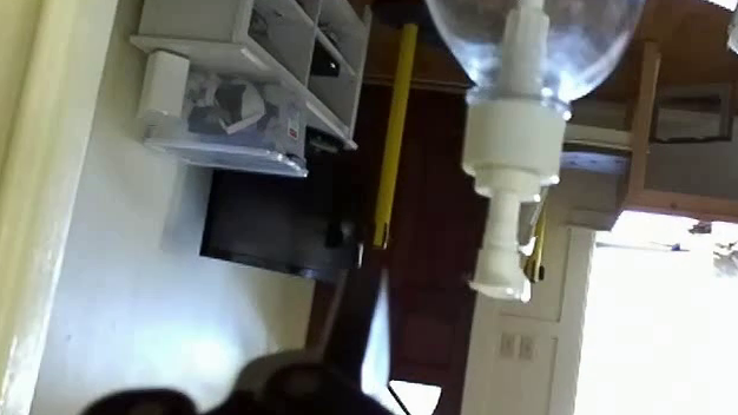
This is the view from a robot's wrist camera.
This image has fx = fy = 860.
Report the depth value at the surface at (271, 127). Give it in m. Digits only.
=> 2.757
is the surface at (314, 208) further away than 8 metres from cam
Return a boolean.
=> false
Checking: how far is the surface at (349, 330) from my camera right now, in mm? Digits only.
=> 132
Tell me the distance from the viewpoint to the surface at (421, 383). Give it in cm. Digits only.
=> 440.2
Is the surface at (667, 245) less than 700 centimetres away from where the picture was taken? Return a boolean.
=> true
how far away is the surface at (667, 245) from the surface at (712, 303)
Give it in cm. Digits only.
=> 46.0
